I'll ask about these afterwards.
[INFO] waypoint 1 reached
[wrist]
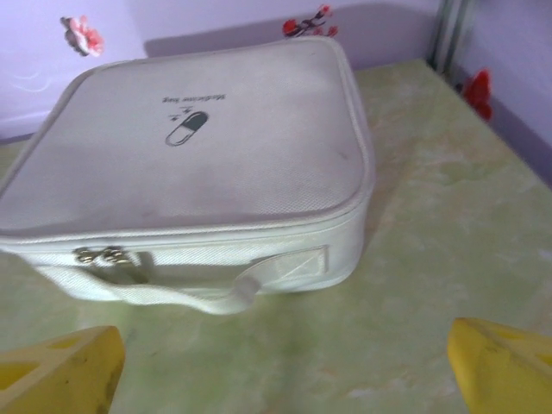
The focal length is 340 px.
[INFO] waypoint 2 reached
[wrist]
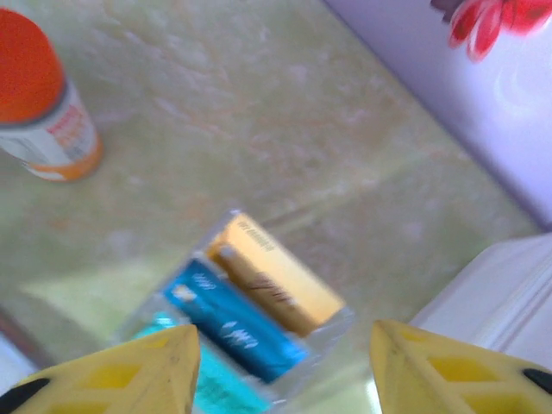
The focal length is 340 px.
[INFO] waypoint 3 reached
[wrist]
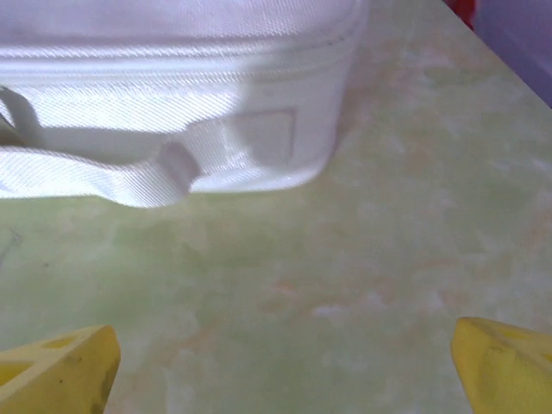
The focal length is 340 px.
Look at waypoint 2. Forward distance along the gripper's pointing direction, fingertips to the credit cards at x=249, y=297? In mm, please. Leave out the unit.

104

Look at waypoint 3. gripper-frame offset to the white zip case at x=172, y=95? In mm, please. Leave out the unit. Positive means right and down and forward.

-42, -57, 65

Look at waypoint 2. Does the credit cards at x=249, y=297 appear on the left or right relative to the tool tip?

left

